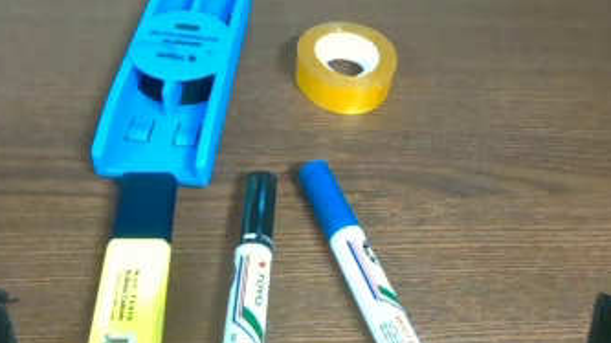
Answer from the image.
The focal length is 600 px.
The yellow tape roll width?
5.2 cm.

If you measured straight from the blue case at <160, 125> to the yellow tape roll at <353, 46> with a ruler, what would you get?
11.6 cm.

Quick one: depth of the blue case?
28.8 cm.

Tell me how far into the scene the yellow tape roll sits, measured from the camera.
33.5 cm.

